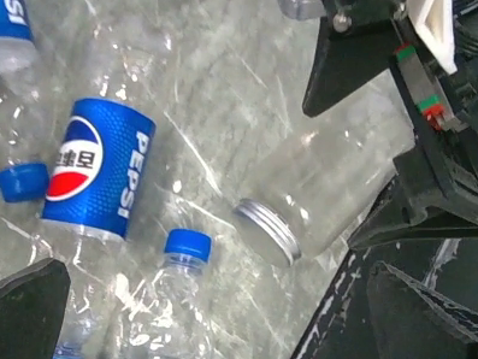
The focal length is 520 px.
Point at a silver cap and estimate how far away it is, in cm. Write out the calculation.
Pixel: (265, 231)
Opposite edges: (237, 203), (294, 260)
Size in pixels = √((294 - 237)² + (260 - 203)²) = 81 px
Real size ≈ 5.5 cm
Distance = focal length · real size / size in pixels = 520 · 5.5 / 81 = 35.3 cm
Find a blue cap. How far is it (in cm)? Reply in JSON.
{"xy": [23, 180], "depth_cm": 31.5}
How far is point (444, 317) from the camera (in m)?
0.099
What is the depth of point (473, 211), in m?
0.203
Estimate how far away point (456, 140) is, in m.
0.211
